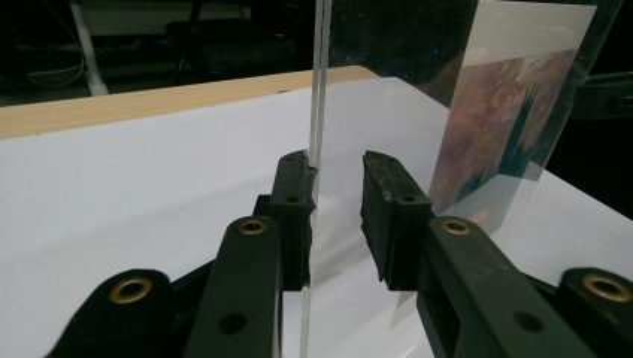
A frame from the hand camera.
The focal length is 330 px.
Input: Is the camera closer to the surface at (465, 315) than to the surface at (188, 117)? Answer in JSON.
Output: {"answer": true}
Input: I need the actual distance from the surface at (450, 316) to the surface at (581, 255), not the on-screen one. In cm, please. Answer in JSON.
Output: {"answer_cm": 42.7}
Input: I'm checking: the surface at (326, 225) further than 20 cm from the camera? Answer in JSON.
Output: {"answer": false}
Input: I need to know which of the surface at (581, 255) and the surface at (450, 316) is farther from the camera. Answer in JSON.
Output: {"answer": "surface at (581, 255)"}
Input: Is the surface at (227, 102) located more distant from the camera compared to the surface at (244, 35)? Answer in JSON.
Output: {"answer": false}
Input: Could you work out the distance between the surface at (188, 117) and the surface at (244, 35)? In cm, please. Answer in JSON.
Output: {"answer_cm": 98.4}
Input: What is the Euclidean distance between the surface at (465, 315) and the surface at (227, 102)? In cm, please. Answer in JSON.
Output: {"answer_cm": 50.1}
